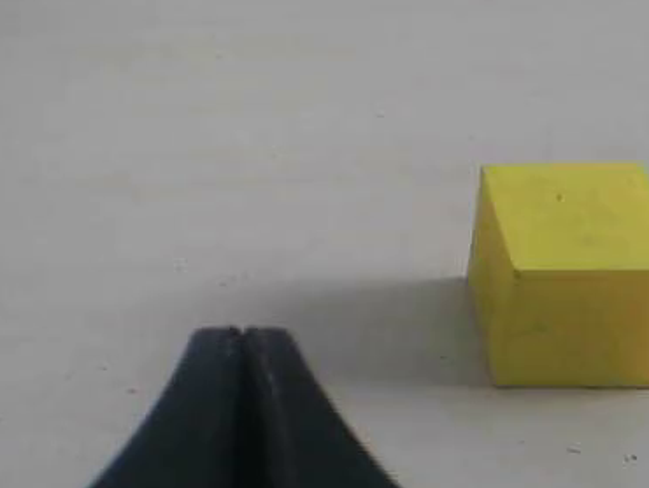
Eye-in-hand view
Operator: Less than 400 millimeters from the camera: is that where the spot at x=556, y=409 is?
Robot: yes
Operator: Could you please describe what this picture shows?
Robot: A yellow cube, partly cut off by the right edge, sits on a pale, speckled surface near the closed dark fingers of a gripper.
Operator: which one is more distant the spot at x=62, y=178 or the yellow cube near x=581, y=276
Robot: I'd go with the spot at x=62, y=178.
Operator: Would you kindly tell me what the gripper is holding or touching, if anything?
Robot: Nothing; the fingers are empty.
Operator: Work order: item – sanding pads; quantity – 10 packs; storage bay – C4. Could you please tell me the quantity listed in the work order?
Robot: The quantity listed is 10 packs.
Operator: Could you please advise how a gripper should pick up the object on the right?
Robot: Grip two opposite sides squarely.
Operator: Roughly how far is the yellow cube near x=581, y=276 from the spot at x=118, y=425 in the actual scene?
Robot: 172 millimeters or so.
